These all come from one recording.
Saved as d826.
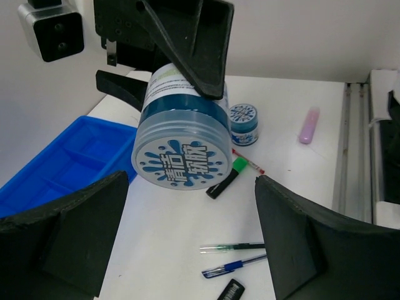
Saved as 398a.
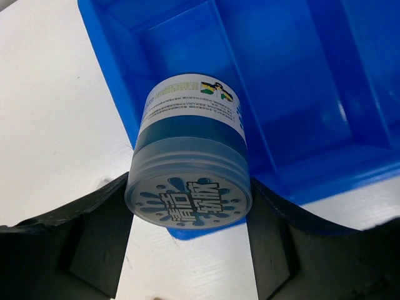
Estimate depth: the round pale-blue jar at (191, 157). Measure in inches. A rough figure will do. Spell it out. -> Four inches
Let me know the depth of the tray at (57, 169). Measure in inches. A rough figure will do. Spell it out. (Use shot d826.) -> Twenty-three inches
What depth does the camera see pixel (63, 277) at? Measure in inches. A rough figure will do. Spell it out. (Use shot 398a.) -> Three inches
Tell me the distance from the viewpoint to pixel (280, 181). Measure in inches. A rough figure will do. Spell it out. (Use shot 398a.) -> Eight inches
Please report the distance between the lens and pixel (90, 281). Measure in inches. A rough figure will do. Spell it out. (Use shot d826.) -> Four inches
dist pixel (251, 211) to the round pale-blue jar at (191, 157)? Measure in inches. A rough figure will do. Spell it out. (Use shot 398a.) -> Two inches
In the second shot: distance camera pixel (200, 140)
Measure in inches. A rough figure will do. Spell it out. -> Four inches
